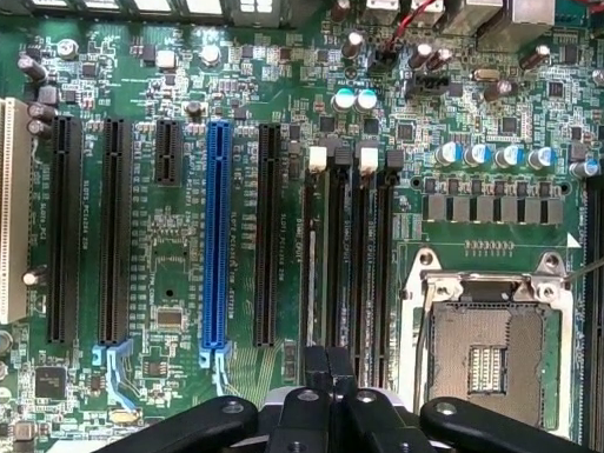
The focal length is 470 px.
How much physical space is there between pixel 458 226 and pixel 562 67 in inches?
3.35

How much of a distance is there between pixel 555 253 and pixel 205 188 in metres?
0.153

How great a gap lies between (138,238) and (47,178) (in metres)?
0.044

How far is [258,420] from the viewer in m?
0.104

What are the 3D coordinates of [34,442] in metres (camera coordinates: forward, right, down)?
(0.184, -0.110, 0.089)

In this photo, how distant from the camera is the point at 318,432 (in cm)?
9.1

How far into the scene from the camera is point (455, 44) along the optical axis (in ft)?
0.662

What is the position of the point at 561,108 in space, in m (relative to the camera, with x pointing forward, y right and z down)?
(0.206, 0.114, -0.052)

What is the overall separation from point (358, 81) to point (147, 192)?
0.100 metres

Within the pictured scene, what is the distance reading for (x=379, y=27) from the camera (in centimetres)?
19.9

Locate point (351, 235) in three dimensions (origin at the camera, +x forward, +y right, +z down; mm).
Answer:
(195, 21, 4)

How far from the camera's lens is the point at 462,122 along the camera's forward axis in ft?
0.663

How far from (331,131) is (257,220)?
0.162 ft

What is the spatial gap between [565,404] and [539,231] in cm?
7.7

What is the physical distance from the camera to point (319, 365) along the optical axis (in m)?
0.138

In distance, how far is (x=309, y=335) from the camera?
0.635 ft

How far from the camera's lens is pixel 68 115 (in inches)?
7.06

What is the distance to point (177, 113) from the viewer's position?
0.630ft
